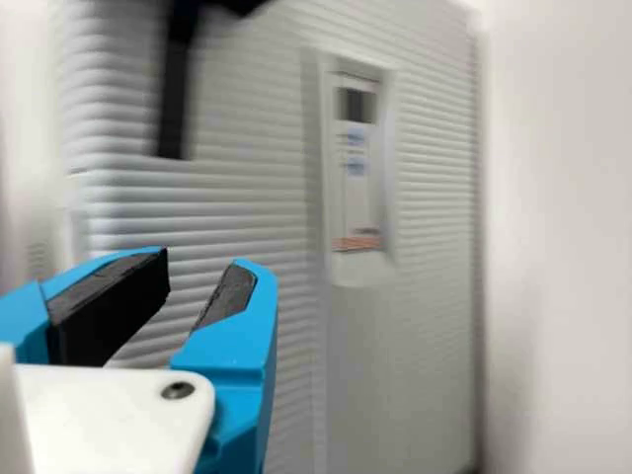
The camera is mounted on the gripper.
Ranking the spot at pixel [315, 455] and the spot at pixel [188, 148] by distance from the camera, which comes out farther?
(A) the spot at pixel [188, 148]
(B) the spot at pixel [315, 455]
(B)
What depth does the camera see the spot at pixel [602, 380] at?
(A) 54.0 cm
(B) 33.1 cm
(B)
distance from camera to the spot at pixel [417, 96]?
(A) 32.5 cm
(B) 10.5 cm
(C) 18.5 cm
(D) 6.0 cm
(A)
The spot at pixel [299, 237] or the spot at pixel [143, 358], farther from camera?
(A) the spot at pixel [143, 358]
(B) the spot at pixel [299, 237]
(B)
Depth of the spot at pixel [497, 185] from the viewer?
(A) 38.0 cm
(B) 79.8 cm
(A)
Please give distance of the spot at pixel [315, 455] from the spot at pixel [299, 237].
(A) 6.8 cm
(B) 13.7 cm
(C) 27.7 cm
(B)
